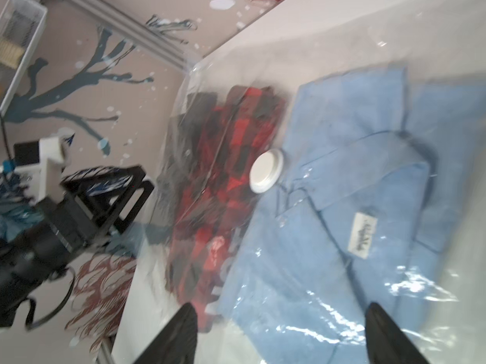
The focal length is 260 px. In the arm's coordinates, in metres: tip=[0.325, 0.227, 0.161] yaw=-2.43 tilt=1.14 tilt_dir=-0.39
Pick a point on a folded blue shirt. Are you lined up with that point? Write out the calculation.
Folded blue shirt: pixel (367, 185)
Spot straight below the gripper: (419, 316)
Error right in the picture ≈ -0.013 m
Error up in the picture ≈ 0.094 m
Picture right, in the arm's axes = (cos(yaw), sin(yaw)) = (cos(-2.43), sin(-2.43)) = (-0.757, -0.653)
Picture up, in the arm's axes = (-sin(yaw), cos(yaw)) = (0.653, -0.757)
Move = error right * picture right + error up * picture up = -0.013 * (-0.757, -0.653) + 0.094 * (0.653, -0.757) = (0.071, -0.063) m
New position = tip + move = (0.325, 0.227) + (0.071, -0.063) = (0.396, 0.164) m
Length of the move = sqrt(0.071^2 + (-0.063)^2) = 0.095 m
Lined up (within 0.02 m)? 0.095 >= 0.02, so no
